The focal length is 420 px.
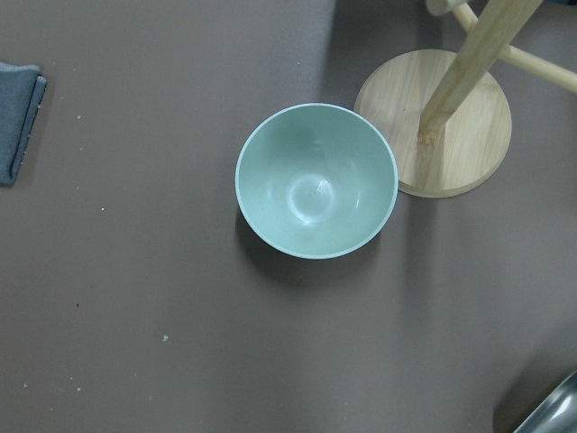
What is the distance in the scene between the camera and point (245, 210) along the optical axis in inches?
13.38

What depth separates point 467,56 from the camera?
0.923ft

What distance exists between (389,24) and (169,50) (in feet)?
0.757

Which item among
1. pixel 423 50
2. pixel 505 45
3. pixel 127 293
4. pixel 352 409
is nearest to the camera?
pixel 505 45

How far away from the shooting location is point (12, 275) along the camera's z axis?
394 mm

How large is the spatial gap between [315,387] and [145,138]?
286 mm

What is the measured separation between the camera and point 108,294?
15.22 inches

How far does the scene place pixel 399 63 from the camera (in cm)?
41.0

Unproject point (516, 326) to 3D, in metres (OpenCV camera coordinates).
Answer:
(0.199, 0.098, 0.366)

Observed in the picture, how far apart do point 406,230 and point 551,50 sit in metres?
0.239

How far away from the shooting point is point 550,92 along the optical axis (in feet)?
1.341

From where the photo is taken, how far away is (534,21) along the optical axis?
425 mm

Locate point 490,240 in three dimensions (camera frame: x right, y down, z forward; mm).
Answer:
(184, 23, 382)

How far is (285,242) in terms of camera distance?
35.0 cm

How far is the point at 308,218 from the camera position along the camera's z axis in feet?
1.260

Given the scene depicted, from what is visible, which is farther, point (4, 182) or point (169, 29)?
point (169, 29)

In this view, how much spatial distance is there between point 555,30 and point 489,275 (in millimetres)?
263

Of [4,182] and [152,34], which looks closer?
[4,182]

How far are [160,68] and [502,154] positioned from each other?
13.73 inches

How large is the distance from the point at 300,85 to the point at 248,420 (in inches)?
12.53

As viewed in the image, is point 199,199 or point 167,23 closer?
point 199,199

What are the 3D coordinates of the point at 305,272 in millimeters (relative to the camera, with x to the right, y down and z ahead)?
(14, 53, 383)

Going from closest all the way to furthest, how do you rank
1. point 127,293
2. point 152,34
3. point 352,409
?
point 352,409 < point 127,293 < point 152,34
